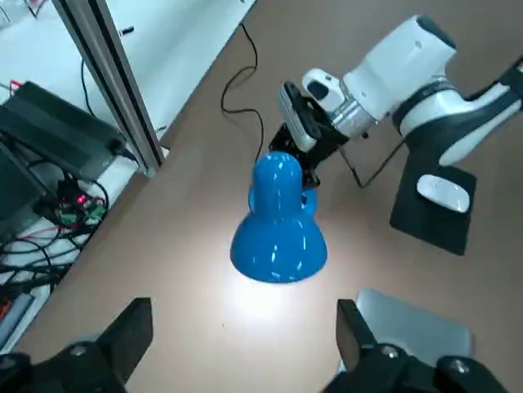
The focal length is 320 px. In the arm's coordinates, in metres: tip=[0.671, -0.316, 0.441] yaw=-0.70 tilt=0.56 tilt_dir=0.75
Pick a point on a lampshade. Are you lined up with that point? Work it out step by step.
Lampshade: at (278, 221)
Spot straight below the gripper: (243, 333)
Gap right in the image ≈ 0.031 m
Gap up in the image ≈ 0.098 m
Image right, in the arm's axes = (cos(yaw), sin(yaw)) = (cos(-0.70), sin(-0.70)) = (0.765, -0.644)
Image up, in the arm's axes = (-sin(yaw), cos(yaw)) = (0.644, 0.765)
Move = gap right × image right + gap up × image up = 0.031 × (0.765, -0.644) + 0.098 × (0.644, 0.765) = (0.087, 0.055) m
New position = tip + move = (0.671, -0.316) + (0.087, 0.055) = (0.758, -0.261) m
Length of the move = √(0.087² + 0.055²) = 0.103 m
Lined up (within 0.02 m)? 0.103 ≥ 0.02, so no
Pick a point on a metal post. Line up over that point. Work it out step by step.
Metal post: at (115, 83)
Spot straight below the gripper: (243, 333)
Gap right in the image ≈ -0.185 m
Gap up in the image ≈ 0.306 m
Image right, in the arm's axes = (cos(yaw), sin(yaw)) = (cos(-0.70), sin(-0.70)) = (0.765, -0.644)
Image up, in the arm's axes = (-sin(yaw), cos(yaw)) = (0.644, 0.765)
Move = gap right × image right + gap up × image up = -0.185 × (0.765, -0.644) + 0.306 × (0.644, 0.765) = (0.056, 0.353) m
New position = tip + move = (0.671, -0.316) + (0.056, 0.353) = (0.727, 0.037) m
Length of the move = √(0.056² + 0.353²) = 0.357 m
Lined up to begin with (within 0.02 m)? 0.357 ≥ 0.02, so no
